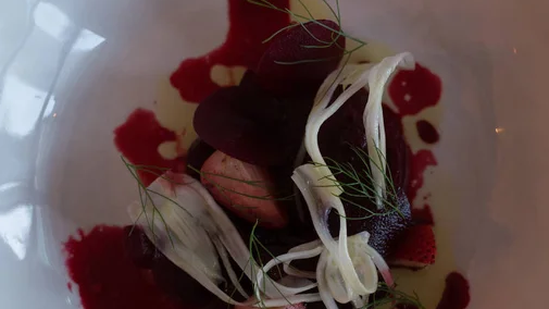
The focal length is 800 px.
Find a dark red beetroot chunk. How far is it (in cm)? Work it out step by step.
Location: (398, 164)
Edge pixels: (350, 99), (389, 251)
Size in the image = √((389 − 350)² + (251 − 99)²) = 157 px
True size ≈ 4.9 cm
Distance = focal length × true size / size in the image = 800 × 4.9 / 157 = 25.0 cm
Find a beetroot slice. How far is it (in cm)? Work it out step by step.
Location: (251, 123)
Edge pixels: (195, 113), (302, 133)
Size in the image = √((302 − 195)² + (133 − 113)²) = 109 px
True size ≈ 3.5 cm
Distance = focal length × true size / size in the image = 800 × 3.5 / 109 = 25.7 cm
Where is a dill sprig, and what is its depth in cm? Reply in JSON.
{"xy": [311, 20], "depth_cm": 25.7}
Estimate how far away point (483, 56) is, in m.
0.252
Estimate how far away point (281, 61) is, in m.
0.247
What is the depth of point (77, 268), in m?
0.259
